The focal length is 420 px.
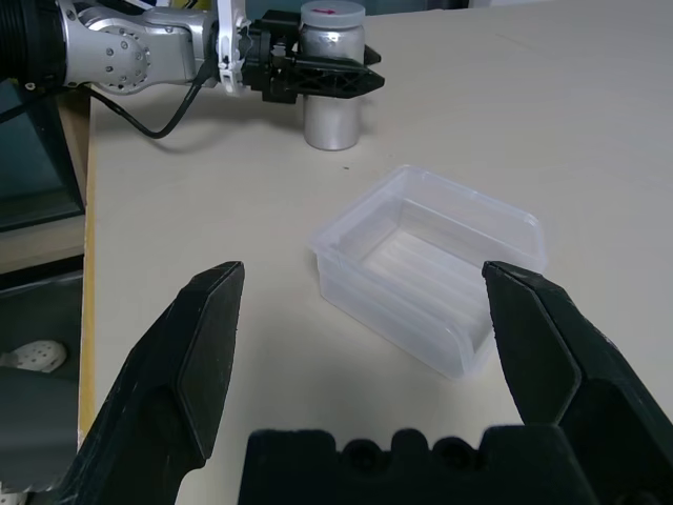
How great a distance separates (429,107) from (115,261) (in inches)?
13.94

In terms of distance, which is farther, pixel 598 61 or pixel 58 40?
pixel 598 61

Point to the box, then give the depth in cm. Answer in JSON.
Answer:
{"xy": [430, 269], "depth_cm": 25.9}

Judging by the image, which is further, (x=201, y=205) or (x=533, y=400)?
(x=201, y=205)

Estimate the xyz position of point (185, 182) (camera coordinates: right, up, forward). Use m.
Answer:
(-0.114, 0.055, 0.328)

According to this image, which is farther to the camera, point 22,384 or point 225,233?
point 22,384

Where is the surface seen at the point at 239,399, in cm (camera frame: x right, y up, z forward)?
(-4.1, -6.7, 18.9)

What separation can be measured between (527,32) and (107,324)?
0.794 meters

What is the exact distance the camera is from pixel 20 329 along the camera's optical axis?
1089mm

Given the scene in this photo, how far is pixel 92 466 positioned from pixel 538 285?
0.332 ft

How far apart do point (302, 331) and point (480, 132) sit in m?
0.296

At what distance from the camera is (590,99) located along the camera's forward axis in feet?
1.556

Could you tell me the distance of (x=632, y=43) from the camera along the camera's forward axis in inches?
25.59

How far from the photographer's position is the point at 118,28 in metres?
0.308

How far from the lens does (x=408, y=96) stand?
479mm

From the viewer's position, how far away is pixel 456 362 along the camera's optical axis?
0.662 ft

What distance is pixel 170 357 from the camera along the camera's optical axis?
0.259 feet

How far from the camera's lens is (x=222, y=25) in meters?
0.322
